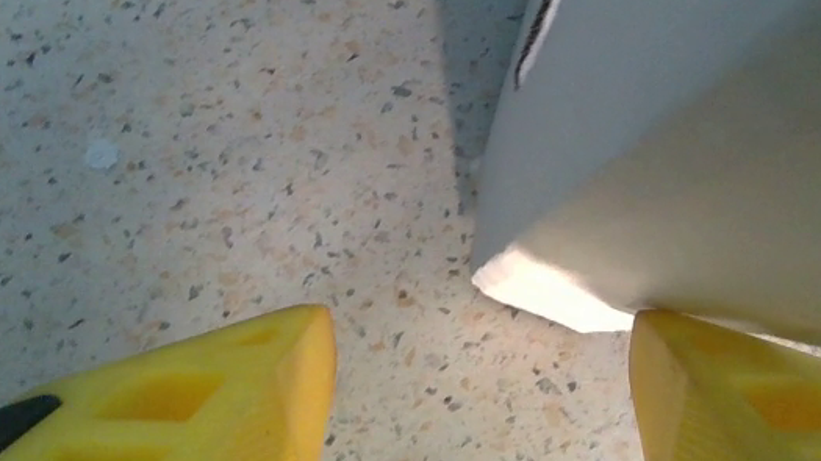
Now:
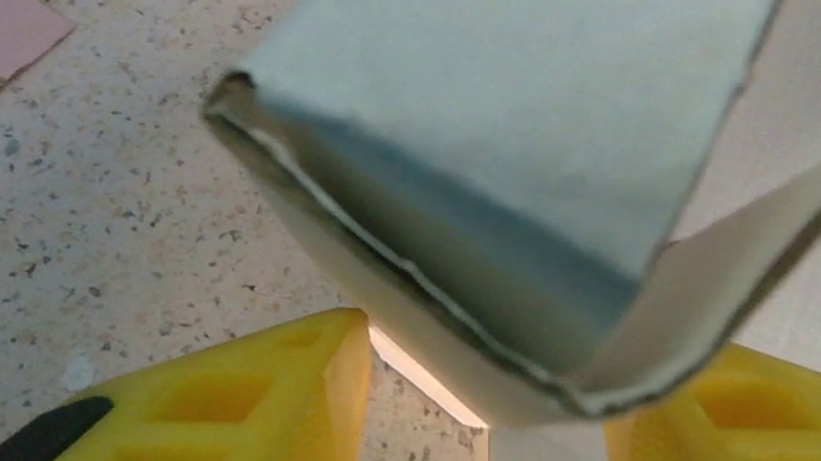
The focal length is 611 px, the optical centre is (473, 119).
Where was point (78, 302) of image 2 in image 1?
[89, 88]
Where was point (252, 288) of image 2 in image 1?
[271, 71]
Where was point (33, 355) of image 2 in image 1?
[50, 138]
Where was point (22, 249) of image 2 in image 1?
[16, 39]
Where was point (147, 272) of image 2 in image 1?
[159, 59]
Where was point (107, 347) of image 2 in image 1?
[127, 129]
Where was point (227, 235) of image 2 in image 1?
[238, 23]
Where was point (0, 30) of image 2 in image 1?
out of view
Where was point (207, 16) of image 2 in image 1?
out of view
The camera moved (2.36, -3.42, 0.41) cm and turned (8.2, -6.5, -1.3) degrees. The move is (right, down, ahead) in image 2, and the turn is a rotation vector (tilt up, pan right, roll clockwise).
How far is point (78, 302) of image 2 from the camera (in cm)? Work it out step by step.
In image 1: (89, 88)
Lens distortion: small
With the camera's turn undone = (89, 88) rotated by (-8.2, 6.5, 1.3) degrees = (179, 167)
Shift in y = 167 − 302 = -135 px
Pixels from centre = 167 − 119 = 48 px
Depth = (focal length × move down − pixels from centre × move ahead) ÷ shift = (611 × (-3.42) − 48 × 0.41) ÷ (-135) = (-2089.62 − 19.68) ÷ (-135) = -2109.3 ÷ (-135) = 15.6 cm
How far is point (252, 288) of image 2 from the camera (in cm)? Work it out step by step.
In image 1: (271, 71)
Lens distortion: small
With the camera's turn undone = (271, 71) rotated by (-8.2, 6.5, 1.3) degrees = (346, 155)
Shift in y = 155 − 288 = -133 px
Pixels from centre = 155 − 119 = 36 px
Depth = (focal length × move down − pixels from centre × move ahead) ÷ shift = (611 × (-3.42) − 36 × 0.41) ÷ (-133) = (-2089.62 − 14.76) ÷ (-133) = -2104.38 ÷ (-133) = 15.8 cm
